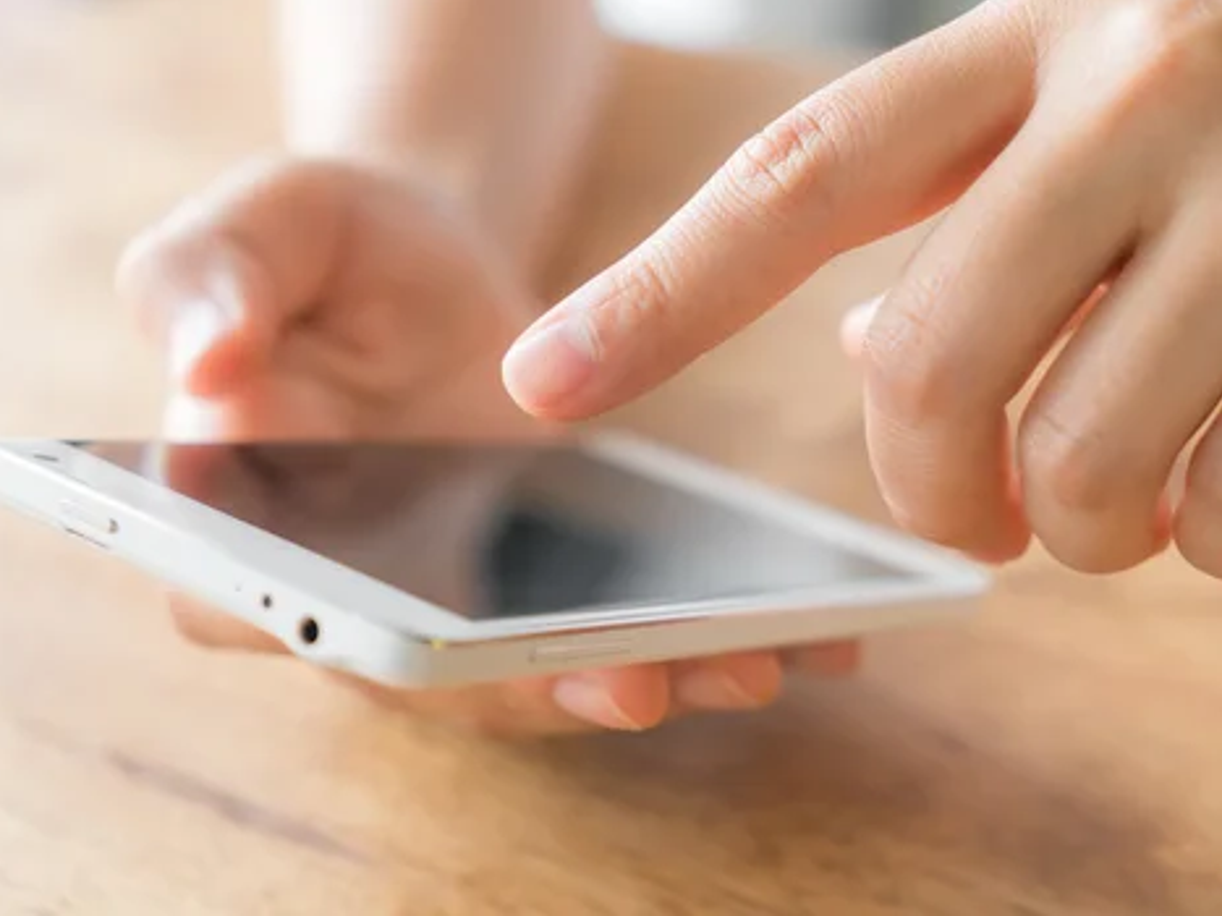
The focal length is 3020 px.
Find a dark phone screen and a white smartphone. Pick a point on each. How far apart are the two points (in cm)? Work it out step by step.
Dark phone screen: pixel (501, 522), depth ≈ 39.0 cm
White smartphone: pixel (480, 548), depth ≈ 37.3 cm
Gap in the image plane ≈ 0.4 cm
Depth gap = 39.0 - 37.3 = 1.7 cm
Straight-line distance = sqrt(gap in the image plane^2 + depth gap^2) = sqrt(0.4^2 + 1.7^2) = 1.7 cm
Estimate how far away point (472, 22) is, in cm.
53.2
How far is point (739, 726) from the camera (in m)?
0.388
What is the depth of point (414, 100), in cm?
50.9
